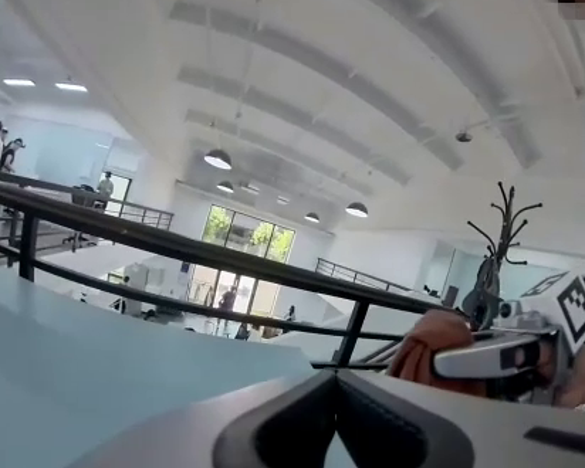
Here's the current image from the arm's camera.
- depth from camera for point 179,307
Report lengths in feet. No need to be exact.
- 2 feet
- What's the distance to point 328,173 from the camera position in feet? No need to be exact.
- 18 feet
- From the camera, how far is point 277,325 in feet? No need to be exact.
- 3 feet
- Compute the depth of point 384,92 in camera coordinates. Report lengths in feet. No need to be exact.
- 9 feet
